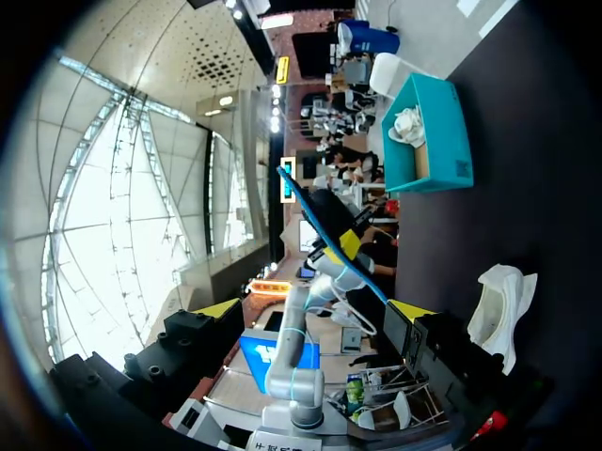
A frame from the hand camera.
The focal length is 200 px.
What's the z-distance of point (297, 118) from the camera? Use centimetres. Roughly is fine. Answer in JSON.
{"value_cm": 560}
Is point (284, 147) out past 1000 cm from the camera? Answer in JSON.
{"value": false}
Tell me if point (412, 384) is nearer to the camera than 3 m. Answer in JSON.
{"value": true}
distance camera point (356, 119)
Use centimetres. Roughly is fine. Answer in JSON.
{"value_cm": 426}
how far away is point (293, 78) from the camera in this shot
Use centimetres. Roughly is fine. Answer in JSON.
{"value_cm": 456}
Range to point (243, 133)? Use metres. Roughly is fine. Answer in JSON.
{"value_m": 5.38}
